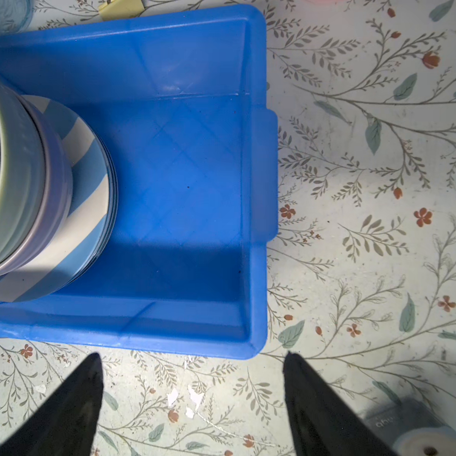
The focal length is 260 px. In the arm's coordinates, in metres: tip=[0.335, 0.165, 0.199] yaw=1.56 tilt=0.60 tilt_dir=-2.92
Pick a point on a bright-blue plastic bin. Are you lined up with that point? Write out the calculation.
Bright-blue plastic bin: at (161, 79)
Where the gripper would land if lowered vertically: (219, 292)
Offset right in the picture ≈ -0.053 m
Offset up in the picture ≈ 0.205 m
Picture right, in the arm's axes = (cos(yaw), sin(yaw)) = (cos(1.56), sin(1.56)) = (0.011, 1.000)
Picture up, in the arm's axes = (-sin(yaw), cos(yaw)) = (-1.000, 0.011)
Move = offset right × picture right + offset up × picture up = -0.053 × (0.011, 1.000) + 0.205 × (-1.000, 0.011) = (-0.206, -0.051) m
Goal = tip + move = (0.335, 0.165) + (-0.206, -0.051) = (0.129, 0.114) m
Distance to move = √((-0.206)² + (-0.051)²) = 0.212 m
Lined up (within 0.02 m)? 0.212 ≥ 0.02, so no
